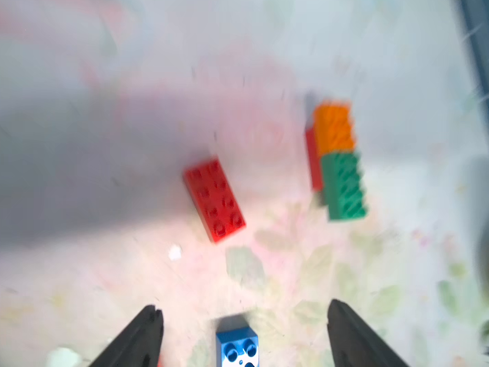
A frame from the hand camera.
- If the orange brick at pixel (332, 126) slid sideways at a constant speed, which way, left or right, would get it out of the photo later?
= left
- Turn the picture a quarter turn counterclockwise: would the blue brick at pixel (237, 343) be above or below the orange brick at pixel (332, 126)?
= below
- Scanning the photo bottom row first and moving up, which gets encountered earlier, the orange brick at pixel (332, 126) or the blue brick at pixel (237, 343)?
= the blue brick
